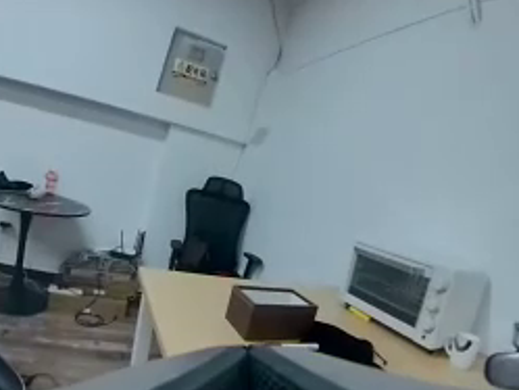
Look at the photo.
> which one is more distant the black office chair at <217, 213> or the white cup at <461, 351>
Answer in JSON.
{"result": "black office chair"}
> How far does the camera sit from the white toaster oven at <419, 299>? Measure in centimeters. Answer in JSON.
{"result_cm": 84.8}
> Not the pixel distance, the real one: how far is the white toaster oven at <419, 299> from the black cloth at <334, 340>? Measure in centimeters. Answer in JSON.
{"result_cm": 32.2}
